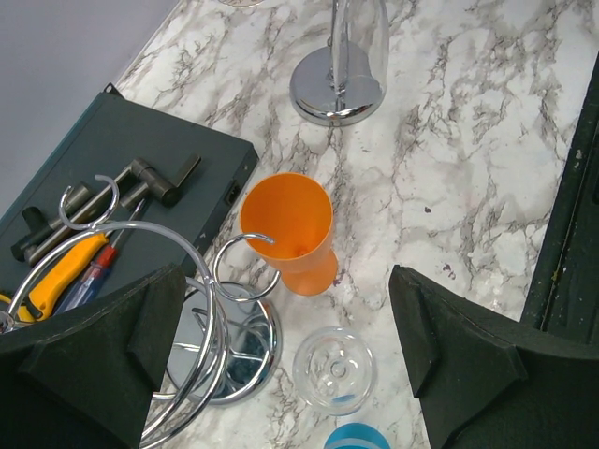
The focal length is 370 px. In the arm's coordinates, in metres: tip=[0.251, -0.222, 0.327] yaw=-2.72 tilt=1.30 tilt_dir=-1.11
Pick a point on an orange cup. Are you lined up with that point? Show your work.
Orange cup: pixel (287, 208)
Spot straight below the gripper: (333, 348)
Error right in the image ≈ -0.036 m
Error up in the image ≈ 0.131 m
Image right, in the arm's axes = (cos(yaw), sin(yaw)) = (cos(-2.72), sin(-2.72)) = (-0.912, -0.409)
Image up, in the arm's axes = (-sin(yaw), cos(yaw)) = (0.409, -0.912)
Move = error right * image right + error up * image up = -0.036 * (-0.912, -0.409) + 0.131 * (0.409, -0.912) = (0.086, -0.105) m
Goal = tip + move = (0.251, -0.222) + (0.086, -0.105) = (0.337, -0.327) m
Length of the move = sqrt(0.086^2 + (-0.105)^2) = 0.136 m
Lined up (within 0.02 m)? 0.136 >= 0.02, so no
